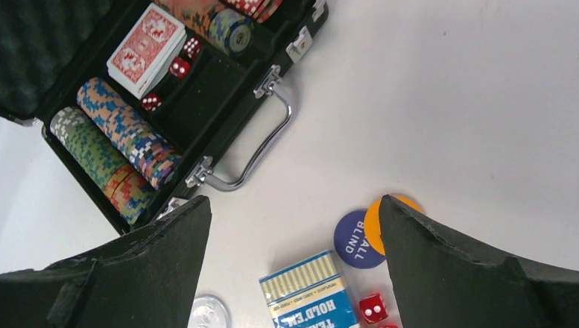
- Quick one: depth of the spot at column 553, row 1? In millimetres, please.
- 254 mm
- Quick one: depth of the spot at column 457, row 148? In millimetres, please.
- 257 mm
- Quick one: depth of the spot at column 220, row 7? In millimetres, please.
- 317 mm
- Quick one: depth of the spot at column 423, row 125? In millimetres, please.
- 269 mm
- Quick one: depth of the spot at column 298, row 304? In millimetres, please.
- 253 mm
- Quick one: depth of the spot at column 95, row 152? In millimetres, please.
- 330 mm
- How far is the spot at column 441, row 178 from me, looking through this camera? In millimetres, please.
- 256 mm
